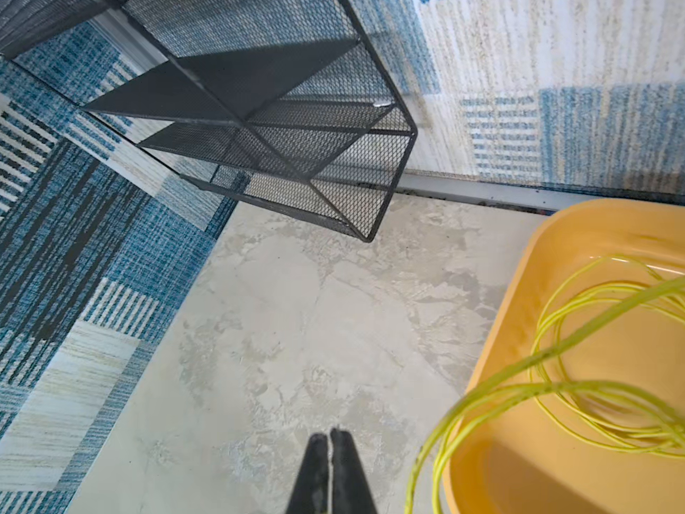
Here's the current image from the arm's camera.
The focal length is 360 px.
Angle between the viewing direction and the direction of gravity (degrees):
41
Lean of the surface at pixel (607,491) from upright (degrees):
88
